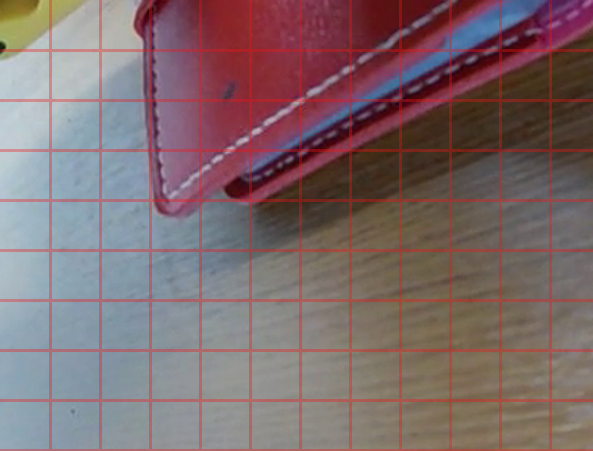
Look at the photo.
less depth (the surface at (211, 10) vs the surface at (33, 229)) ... The surface at (211, 10).
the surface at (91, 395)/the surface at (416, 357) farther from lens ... The surface at (91, 395).
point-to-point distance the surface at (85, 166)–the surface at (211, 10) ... 5.9 centimetres.
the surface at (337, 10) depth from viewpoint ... 8.9 centimetres.
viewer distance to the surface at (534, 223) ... 8.0 centimetres.
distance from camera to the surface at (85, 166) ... 15.2 centimetres.
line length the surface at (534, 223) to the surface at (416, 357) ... 2.3 centimetres.
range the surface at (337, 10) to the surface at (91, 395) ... 9.4 centimetres.
